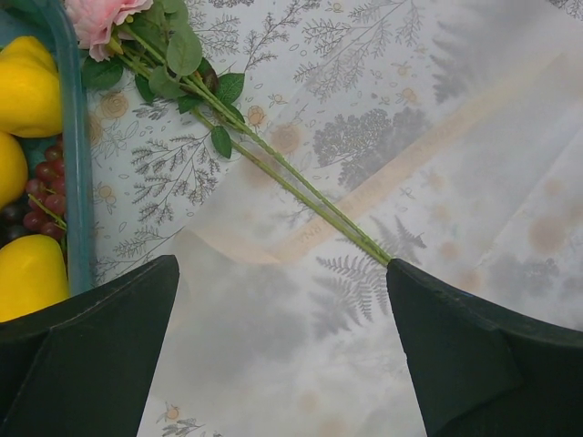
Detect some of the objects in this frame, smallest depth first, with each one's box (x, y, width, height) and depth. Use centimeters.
1. yellow fruit: [0, 235, 68, 87]; 26.9 cm
2. blue plastic basket: [0, 0, 94, 296]; 27.8 cm
3. yellow fruit: [0, 36, 63, 102]; 28.1 cm
4. red grape bunch: [0, 139, 66, 104]; 32.1 cm

